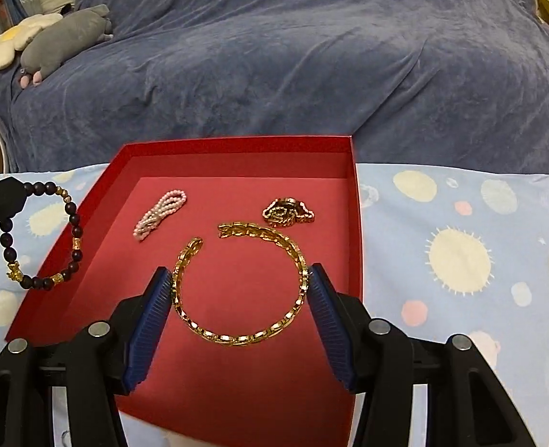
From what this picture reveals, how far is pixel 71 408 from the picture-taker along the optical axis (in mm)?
45

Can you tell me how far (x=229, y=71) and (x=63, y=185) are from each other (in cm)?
47.2

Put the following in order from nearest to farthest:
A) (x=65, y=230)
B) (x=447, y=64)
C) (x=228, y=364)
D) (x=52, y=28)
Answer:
(x=228, y=364)
(x=65, y=230)
(x=447, y=64)
(x=52, y=28)

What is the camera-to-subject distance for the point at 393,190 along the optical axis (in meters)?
0.274

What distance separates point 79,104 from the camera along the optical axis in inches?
27.70

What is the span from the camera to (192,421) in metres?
0.158

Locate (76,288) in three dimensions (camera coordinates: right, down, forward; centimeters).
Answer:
(-18.0, 6.6, 22.5)

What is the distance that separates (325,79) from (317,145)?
1.430ft

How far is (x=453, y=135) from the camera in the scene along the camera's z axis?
2.022ft

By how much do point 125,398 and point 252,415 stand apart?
9.1 centimetres

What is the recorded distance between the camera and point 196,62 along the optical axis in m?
0.628

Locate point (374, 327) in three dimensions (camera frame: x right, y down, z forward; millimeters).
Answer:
(30, 31, 81)

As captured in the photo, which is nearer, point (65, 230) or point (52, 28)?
point (65, 230)

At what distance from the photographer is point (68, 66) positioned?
74.9cm

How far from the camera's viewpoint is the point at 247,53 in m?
0.610

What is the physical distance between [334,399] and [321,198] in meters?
0.172

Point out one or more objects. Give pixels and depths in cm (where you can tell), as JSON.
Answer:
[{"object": "bead bracelet", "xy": [76, 233]}, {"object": "blue cover", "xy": [309, 25], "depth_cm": 63.7}, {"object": "gold chain bangle", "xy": [301, 265]}]

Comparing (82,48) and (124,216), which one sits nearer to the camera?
(124,216)
